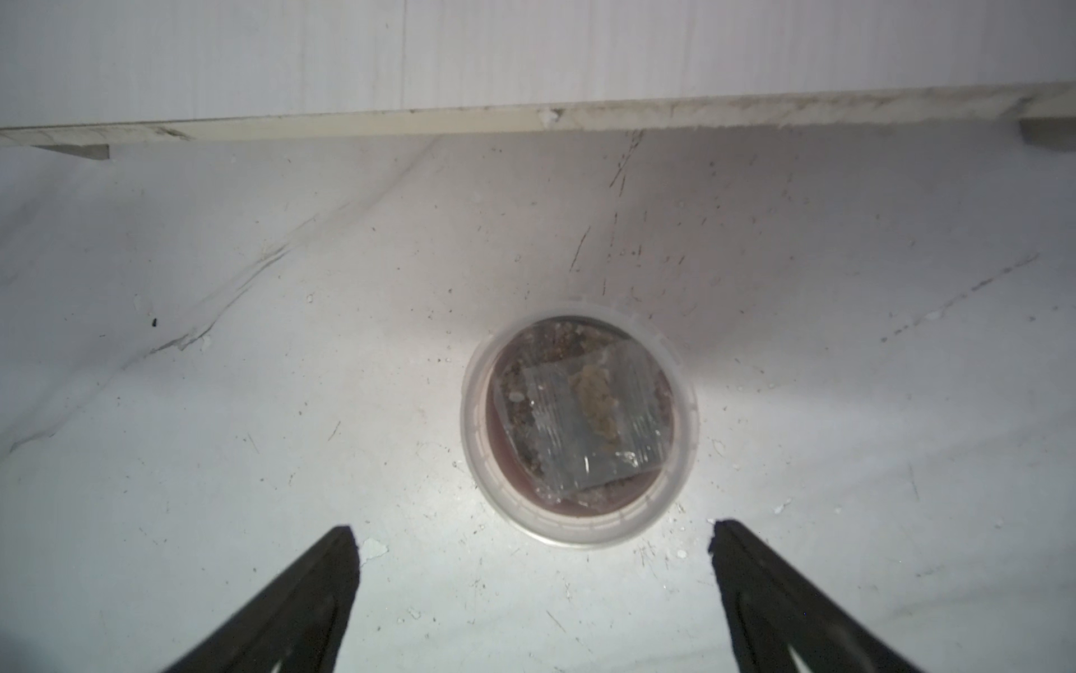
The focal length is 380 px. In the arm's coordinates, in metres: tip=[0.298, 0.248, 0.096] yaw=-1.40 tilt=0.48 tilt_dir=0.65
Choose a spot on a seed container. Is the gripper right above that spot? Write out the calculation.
Seed container: at (579, 431)
Going straight down, the gripper lands at: (550, 503)
Error right in the image ≈ 0.009 m
Error up in the image ≈ 0.022 m
Image right, in the arm's axes = (cos(yaw), sin(yaw)) = (cos(-1.40), sin(-1.40)) = (0.170, -0.985)
Image up, in the arm's axes = (-sin(yaw), cos(yaw)) = (0.985, 0.170)
Move = error right · image right + error up · image up = 0.009 · (0.170, -0.985) + 0.022 · (0.985, 0.170) = (0.023, -0.005) m
New position = tip + move = (0.298, 0.248) + (0.023, -0.005) = (0.321, 0.243) m
Distance to move = √(0.023² + (-0.005)²) = 0.024 m
Lined up (within 0.02 m)? 0.024 ≥ 0.02, so no
